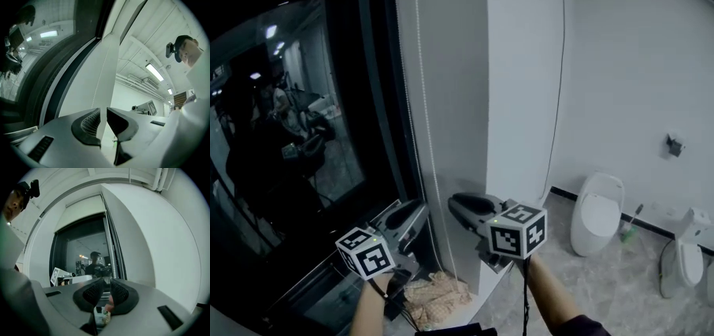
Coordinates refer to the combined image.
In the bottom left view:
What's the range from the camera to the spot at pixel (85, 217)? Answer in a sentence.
In this image, the depth of the spot at pixel (85, 217) is roughly 45.7 centimeters.
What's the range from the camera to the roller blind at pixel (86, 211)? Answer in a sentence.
In this image, the depth of the roller blind at pixel (86, 211) is roughly 47.5 centimeters.
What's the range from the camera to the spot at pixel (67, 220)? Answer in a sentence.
In this image, the depth of the spot at pixel (67, 220) is roughly 48.2 centimeters.
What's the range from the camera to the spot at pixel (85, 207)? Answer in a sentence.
In this image, the depth of the spot at pixel (85, 207) is roughly 50.8 centimeters.
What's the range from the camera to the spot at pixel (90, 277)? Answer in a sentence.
In this image, the depth of the spot at pixel (90, 277) is roughly 13.1 centimeters.
